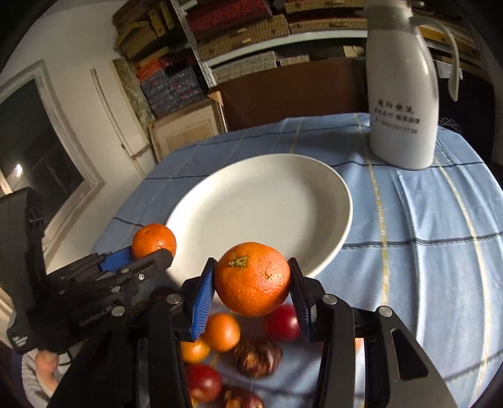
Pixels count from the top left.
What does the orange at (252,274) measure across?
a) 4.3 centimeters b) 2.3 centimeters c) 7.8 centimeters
a

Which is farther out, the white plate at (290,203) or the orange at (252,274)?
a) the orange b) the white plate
b

